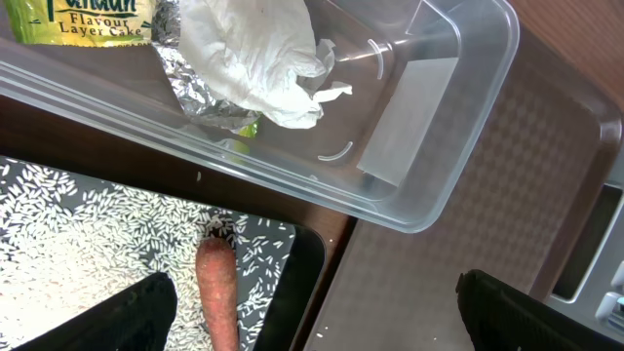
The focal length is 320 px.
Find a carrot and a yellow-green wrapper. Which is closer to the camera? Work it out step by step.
Carrot: at (215, 258), depth ~ 21.1 cm
Yellow-green wrapper: at (98, 23), depth ~ 17.2 cm
Depths: 17.2 < 21.1
Closer: yellow-green wrapper
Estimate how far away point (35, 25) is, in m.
0.159
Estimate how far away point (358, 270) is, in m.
0.289
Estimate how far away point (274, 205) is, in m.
0.247
